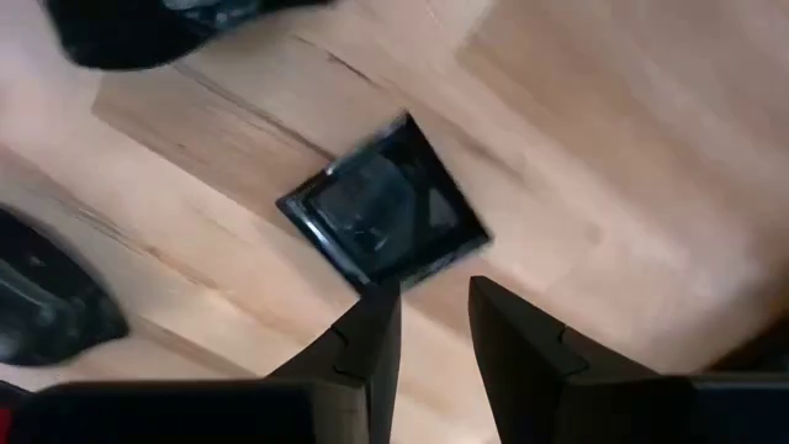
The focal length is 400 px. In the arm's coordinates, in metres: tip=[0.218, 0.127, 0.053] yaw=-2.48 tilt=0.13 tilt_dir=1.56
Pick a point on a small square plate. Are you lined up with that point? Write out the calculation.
Small square plate: pixel (382, 212)
Spot straight below the gripper: (441, 206)
Gap right in the image ≈ -0.023 m
Gap up in the image ≈ -0.004 m
Image right, in the arm's axes = (cos(yaw), sin(yaw)) = (cos(-2.48), sin(-2.48)) = (-0.789, -0.614)
Image up, in the arm's axes = (-sin(yaw), cos(yaw)) = (0.614, -0.789)
Move = gap right * image right + gap up * image up = -0.023 * (-0.789, -0.614) + (-0.004) * (0.614, -0.789) = (0.016, 0.017) m
Target = tip + move = (0.218, 0.127) + (0.016, 0.017) = (0.234, 0.144) m
Length of the move = sqrt(0.016^2 + 0.017^2) = 0.023 m
Lined up (within 0.02 m)? 0.023 >= 0.02, so no
